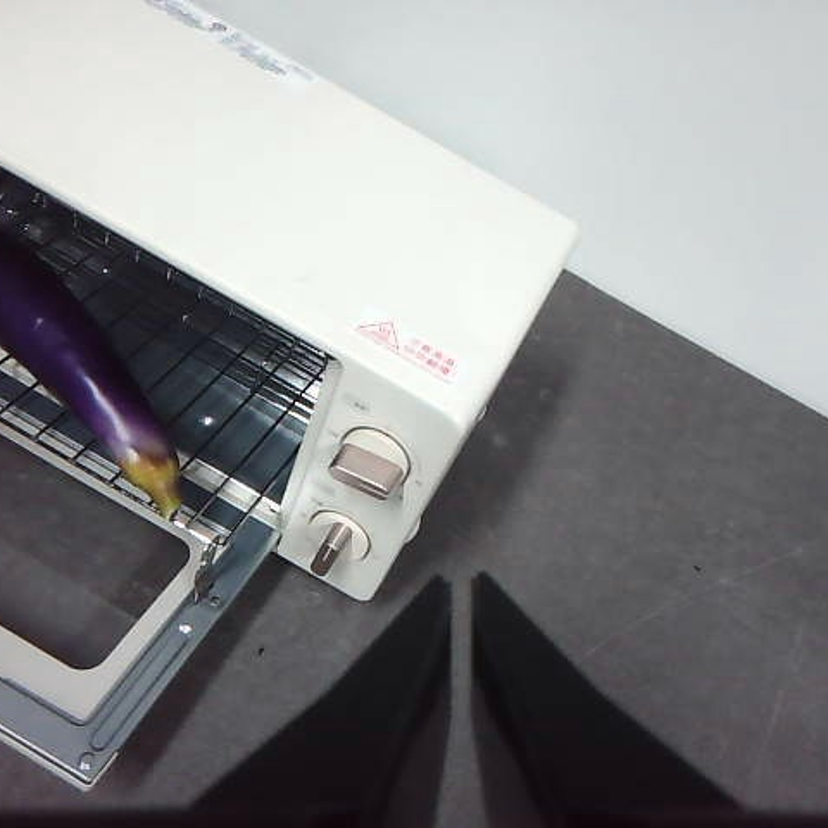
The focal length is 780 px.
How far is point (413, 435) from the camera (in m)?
0.360
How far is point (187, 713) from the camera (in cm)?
42.2
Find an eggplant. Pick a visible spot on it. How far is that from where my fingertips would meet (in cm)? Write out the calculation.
Where the fingertips would meet: pixel (463, 598), depth ≈ 12.3 cm
Eggplant: pixel (19, 301), depth ≈ 40.2 cm
Ahead = object depth - fingertip depth = 40.2 - 12.3 = 27.9 cm
Right of the fingertips ≈ -22.6 cm
Down from the fingertips ≈ -8.7 cm
Total distance = sqrt(ahead^2 + right^2 + down^2) = sqrt(27.9^2 + (-22.6)^2 + (-8.7)^2) = 36.9 cm
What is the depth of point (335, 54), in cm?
77.7
